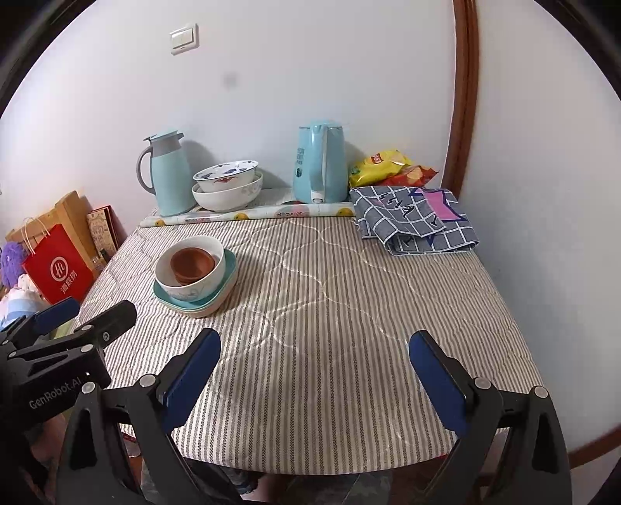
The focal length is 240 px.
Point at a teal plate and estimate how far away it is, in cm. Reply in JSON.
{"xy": [231, 262], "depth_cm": 38.2}
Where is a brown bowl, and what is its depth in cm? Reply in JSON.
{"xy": [190, 263], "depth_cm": 35.5}
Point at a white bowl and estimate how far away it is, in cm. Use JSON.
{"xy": [195, 291], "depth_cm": 31.0}
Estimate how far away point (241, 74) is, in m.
0.480
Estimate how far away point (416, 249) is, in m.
0.456
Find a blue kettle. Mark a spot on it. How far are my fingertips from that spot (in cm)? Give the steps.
Where the fingertips would meet: at (317, 330), depth ≈ 12.9 cm
Blue kettle: at (320, 178), depth ≈ 49.4 cm
Forward = object depth - fingertip depth = 49.4 - 12.9 = 36.5 cm
Right of the fingertips ≈ 1.0 cm
Down from the fingertips ≈ -22.3 cm
Distance = √(forward² + right² + down²) = √(36.5² + 1.0² + (-22.3)²) = 42.8 cm
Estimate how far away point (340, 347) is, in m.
0.307
